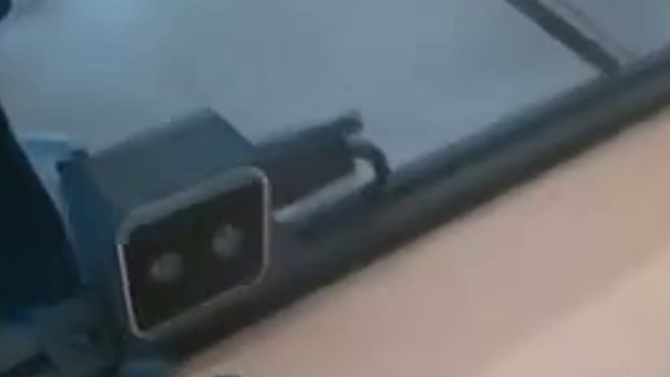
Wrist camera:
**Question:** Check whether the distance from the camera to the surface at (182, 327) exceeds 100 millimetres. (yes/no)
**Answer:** yes

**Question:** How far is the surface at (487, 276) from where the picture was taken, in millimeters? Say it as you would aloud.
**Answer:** two hundred sixty millimetres

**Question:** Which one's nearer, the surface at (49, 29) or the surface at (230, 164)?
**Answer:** the surface at (230, 164)

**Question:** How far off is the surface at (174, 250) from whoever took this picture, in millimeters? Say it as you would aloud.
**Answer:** two hundred one millimetres

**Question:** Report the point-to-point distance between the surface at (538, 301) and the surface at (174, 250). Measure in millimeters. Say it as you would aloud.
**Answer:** one hundred sixteen millimetres

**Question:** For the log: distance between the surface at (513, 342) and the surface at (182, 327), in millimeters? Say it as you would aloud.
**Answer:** ninety-six millimetres

